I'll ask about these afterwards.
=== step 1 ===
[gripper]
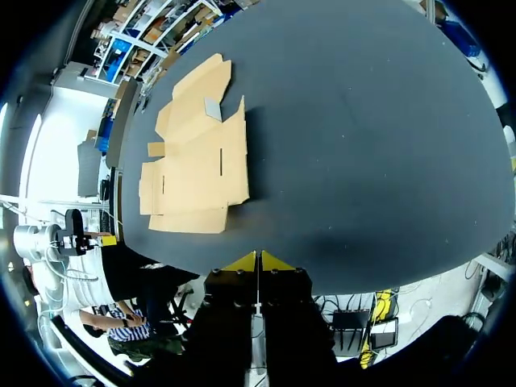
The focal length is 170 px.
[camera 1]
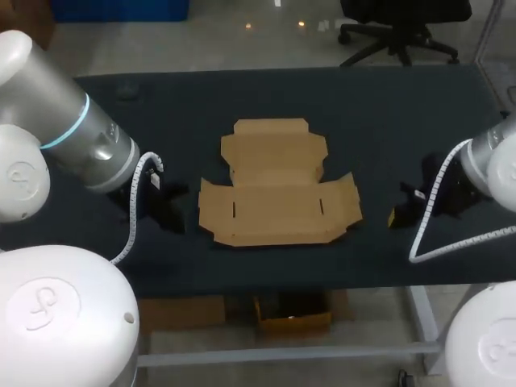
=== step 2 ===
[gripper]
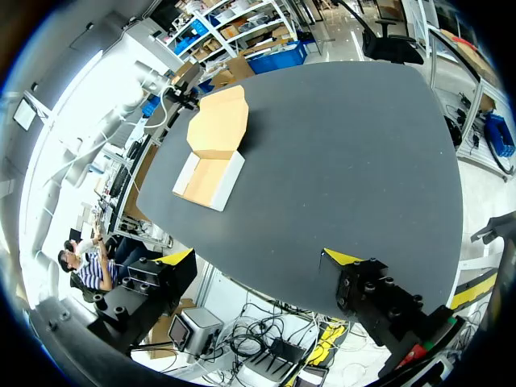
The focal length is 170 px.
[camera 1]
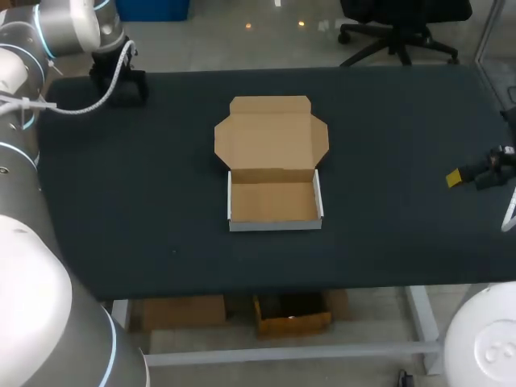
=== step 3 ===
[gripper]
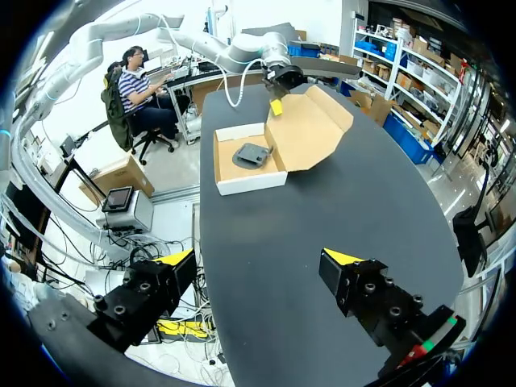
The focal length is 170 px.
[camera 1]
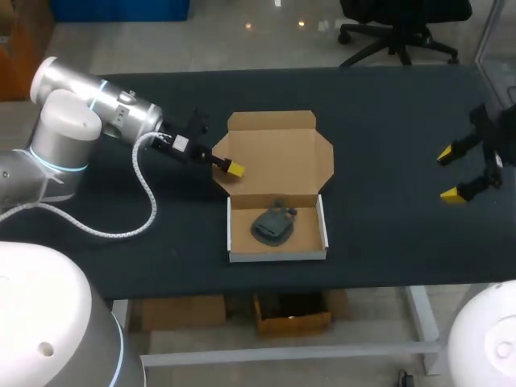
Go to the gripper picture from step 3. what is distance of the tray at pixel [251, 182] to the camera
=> approximately 13.4 inches
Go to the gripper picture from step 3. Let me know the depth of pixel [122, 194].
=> approximately 33.9 inches
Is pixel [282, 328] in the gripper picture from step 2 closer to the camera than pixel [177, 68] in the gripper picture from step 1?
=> no
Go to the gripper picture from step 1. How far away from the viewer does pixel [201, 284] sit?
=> approximately 52.2 inches
